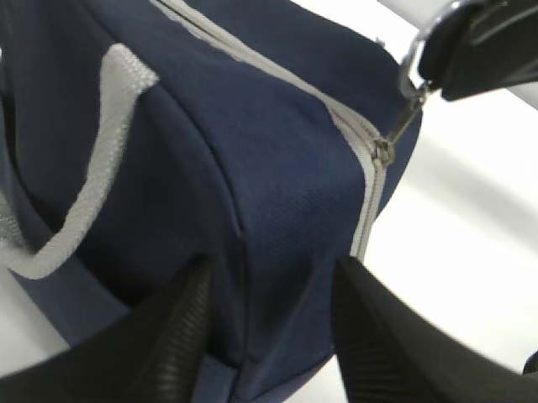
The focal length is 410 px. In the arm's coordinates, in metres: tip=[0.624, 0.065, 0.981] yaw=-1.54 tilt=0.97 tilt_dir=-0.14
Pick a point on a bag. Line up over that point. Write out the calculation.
Bag: pixel (211, 168)
Going straight down, the gripper lands at: (276, 296)
Offset right in the image ≈ -0.024 m
Offset up in the image ≈ 0.022 m
Image right, in the arm's axes = (cos(yaw), sin(yaw)) = (cos(-1.54), sin(-1.54)) = (0.031, -1.000)
Image up, in the arm's axes = (-sin(yaw), cos(yaw)) = (1.000, 0.031)
Move = offset right * image right + offset up * image up = -0.024 * (0.031, -1.000) + 0.022 * (1.000, 0.031) = (0.021, 0.025) m
New position = tip + move = (0.624, 0.065) + (0.021, 0.025) = (0.645, 0.090) m
Distance to move = sqrt(0.021^2 + 0.025^2) = 0.033 m
Lined up before moving (within 0.02 m)? 0.033 >= 0.02, so no
